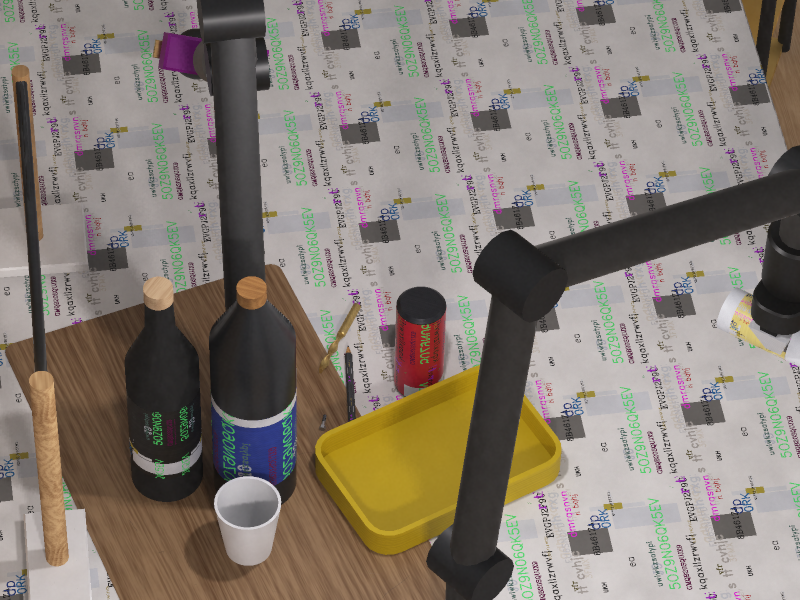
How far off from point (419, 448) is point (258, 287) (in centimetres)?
35.3

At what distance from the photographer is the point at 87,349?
12.604 ft

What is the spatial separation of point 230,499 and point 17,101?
0.48m

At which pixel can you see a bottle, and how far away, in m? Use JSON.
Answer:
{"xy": [163, 402], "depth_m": 3.582}

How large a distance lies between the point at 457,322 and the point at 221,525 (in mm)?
418

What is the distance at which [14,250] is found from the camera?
3915mm

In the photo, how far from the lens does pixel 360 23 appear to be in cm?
417.9

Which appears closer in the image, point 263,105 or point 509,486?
point 509,486

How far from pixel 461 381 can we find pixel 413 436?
3.19 inches

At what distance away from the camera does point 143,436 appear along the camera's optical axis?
143.02 inches

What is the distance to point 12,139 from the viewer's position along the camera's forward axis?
4.04m

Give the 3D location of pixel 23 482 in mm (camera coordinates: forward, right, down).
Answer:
(3722, -398, 193)

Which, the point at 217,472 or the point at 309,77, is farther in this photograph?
the point at 309,77

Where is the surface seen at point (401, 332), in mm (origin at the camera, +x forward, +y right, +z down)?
(3730, 2, 34)

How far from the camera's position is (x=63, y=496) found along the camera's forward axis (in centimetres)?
356.2

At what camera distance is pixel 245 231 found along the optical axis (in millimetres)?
3579

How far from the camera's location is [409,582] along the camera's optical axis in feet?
11.96
